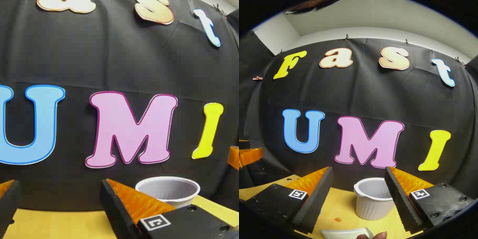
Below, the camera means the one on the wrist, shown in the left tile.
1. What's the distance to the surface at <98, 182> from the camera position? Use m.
0.567
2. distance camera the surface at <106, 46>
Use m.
0.491
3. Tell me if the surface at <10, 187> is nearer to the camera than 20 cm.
yes
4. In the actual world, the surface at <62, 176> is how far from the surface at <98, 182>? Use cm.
13.4
